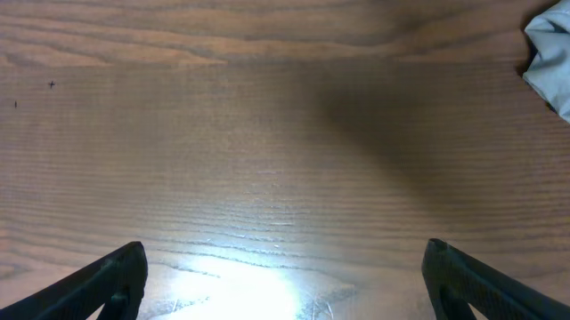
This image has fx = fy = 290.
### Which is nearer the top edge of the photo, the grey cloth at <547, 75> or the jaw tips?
The grey cloth at <547, 75> is nearer the top of the photo than the jaw tips.

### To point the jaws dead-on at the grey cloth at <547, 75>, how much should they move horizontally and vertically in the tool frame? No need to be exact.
It's 19 cm to the right and 4 cm up in the gripper's frame.

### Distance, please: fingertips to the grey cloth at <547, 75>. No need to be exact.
Estimated at 24 cm.

